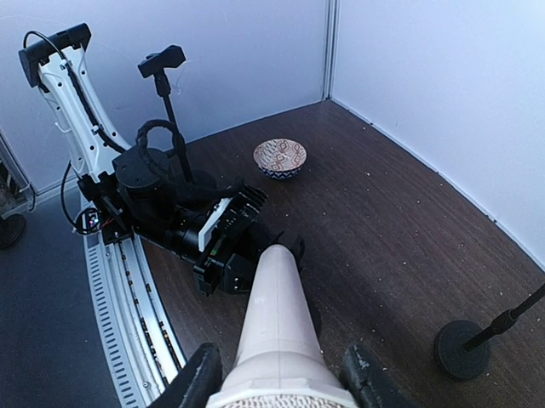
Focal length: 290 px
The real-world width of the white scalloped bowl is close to 11.4 cm.
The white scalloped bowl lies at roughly 68.4 cm from the camera.
